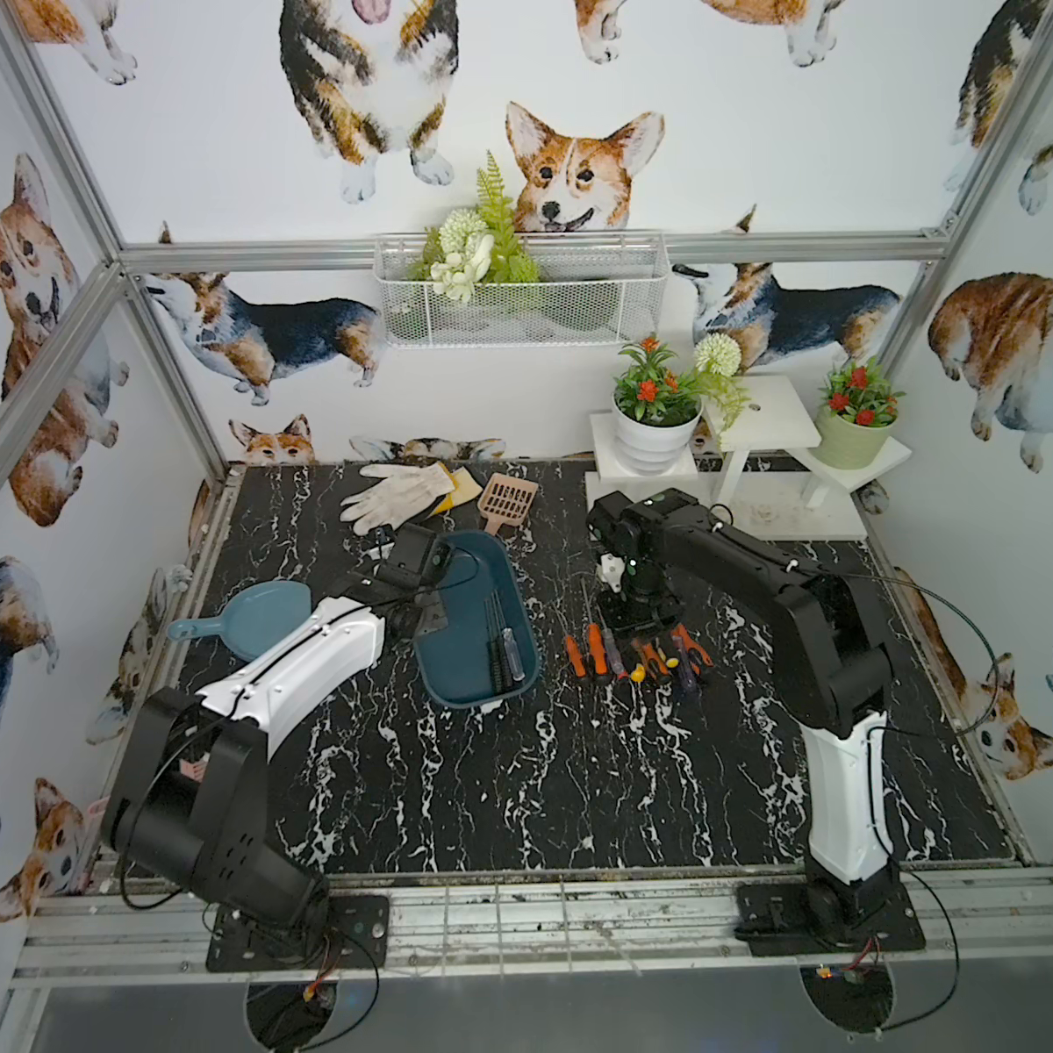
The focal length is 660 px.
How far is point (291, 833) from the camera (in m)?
0.826
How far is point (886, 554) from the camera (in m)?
1.163
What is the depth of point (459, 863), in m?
0.803
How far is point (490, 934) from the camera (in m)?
0.765
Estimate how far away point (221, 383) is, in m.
1.125
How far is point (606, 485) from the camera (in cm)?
119.6
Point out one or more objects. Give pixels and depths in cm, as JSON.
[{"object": "green pot red flowers", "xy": [857, 419], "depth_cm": 93.9}, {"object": "brown litter scoop", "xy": [510, 501], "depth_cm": 118.2}, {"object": "white pot red flowers", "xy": [656, 409], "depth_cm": 88.9}, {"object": "yellow sponge", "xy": [463, 485], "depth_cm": 119.2}, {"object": "white work glove", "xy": [405, 488], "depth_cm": 117.6}]
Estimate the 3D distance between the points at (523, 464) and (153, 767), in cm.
88.6
